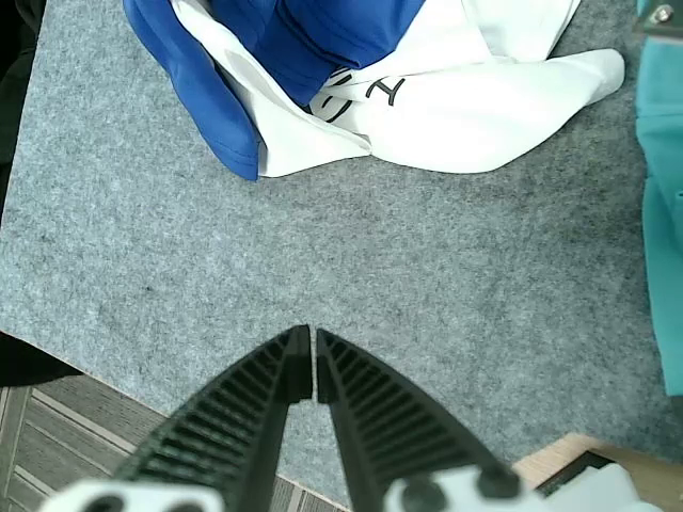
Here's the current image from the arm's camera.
Check if pixel (253, 219) is closer to camera than pixel (21, 286). Answer: yes
At what distance from the camera does pixel (413, 79) appear in m? Reply in plain English. Answer: I'd estimate 0.23m.
which one closer to camera, pixel (28, 453) or pixel (566, 492)? Reply in plain English. Answer: It's pixel (566, 492).
Camera-to-pixel (42, 411) range in m? Reply in plain English. Answer: I'd say 1.19m.
Looking at this photo, what's the depth of pixel (385, 225) in m? Reply in plain English. Answer: I'd estimate 0.27m.
Pixel (413, 79) to pixel (21, 286), how far in m? Reply in plain English. Answer: About 0.34m apart.
